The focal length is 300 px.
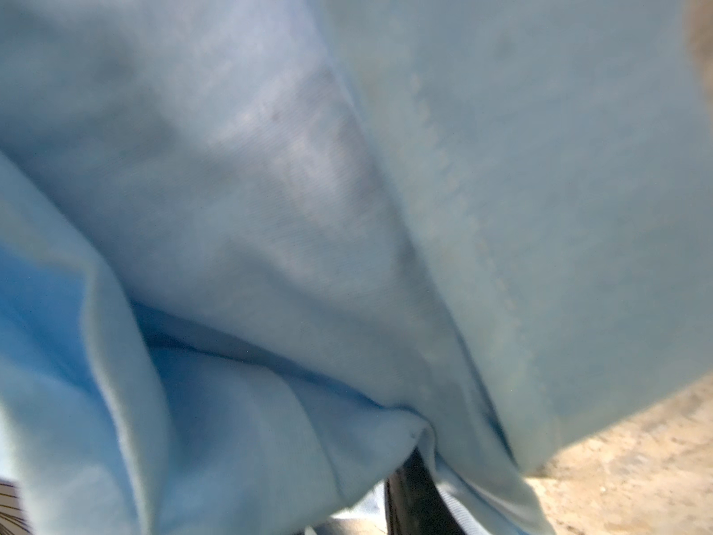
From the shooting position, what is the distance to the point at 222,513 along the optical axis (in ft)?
0.20

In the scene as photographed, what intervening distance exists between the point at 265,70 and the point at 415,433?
73 millimetres

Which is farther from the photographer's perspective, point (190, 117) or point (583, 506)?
point (583, 506)

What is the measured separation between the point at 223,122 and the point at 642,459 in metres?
0.11

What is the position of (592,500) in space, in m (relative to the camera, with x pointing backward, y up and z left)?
(-0.086, -0.061, -0.065)

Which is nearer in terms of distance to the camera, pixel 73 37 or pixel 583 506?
pixel 73 37

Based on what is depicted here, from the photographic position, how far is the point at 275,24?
42 millimetres

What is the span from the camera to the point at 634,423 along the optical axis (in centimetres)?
7.0

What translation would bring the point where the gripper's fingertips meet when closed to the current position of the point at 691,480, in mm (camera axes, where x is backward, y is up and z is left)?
(22, 3, -83)

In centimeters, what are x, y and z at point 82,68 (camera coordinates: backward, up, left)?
(-4.5, 2.9, 4.3)

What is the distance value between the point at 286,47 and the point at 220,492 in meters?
0.08

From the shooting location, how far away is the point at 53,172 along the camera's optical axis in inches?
1.98

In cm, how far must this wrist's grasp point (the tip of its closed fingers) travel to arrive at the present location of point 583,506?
7.1

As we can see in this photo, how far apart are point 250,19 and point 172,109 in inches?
0.69

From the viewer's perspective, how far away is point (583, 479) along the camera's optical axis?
0.08 m

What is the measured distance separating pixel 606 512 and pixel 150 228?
0.436 ft

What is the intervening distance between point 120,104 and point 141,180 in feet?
0.04

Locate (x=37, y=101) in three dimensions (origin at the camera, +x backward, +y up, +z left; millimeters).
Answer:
(-47, 25, 52)

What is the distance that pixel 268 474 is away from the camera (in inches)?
2.48

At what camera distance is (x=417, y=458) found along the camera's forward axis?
73 millimetres

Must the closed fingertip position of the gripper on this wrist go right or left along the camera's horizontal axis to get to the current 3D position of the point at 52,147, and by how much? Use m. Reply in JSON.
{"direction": "left", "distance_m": 0.047}

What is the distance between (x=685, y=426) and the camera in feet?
0.22

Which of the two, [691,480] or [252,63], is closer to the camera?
[252,63]

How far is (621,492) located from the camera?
0.08 metres
